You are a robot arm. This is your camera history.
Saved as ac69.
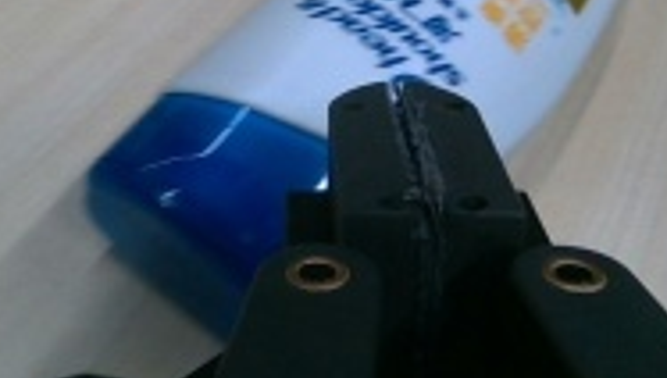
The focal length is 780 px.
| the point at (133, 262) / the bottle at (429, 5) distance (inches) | 2.9 |
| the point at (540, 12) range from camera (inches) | 6.4 |
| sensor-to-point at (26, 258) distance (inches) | 5.7 |
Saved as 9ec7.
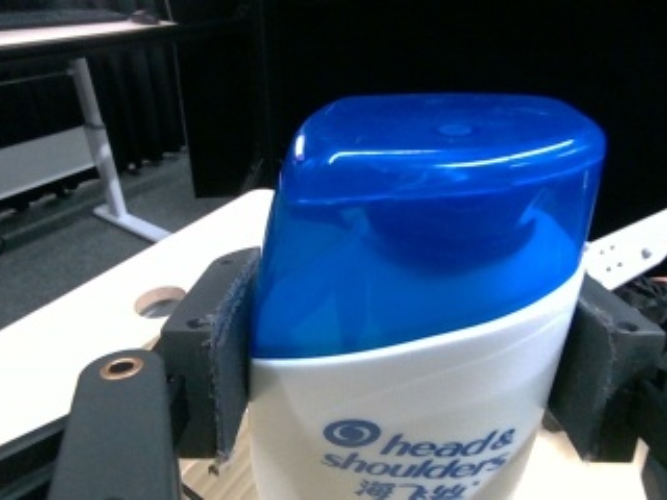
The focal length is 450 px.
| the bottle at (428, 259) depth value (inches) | 2.5 |
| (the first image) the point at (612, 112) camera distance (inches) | 7.9 |
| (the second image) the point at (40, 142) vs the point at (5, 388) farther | point at (40, 142) |
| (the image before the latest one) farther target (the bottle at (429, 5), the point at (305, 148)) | bottle at (429, 5) |
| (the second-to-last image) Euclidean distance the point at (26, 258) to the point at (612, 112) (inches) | 5.6 |
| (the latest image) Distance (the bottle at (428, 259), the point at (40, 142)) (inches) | 70.2 |
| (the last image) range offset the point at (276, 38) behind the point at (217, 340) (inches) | 50.1 |
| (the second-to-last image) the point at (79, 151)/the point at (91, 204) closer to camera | point at (91, 204) |
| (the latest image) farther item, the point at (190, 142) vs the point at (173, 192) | point at (173, 192) |
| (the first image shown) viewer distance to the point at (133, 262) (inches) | 5.7 |
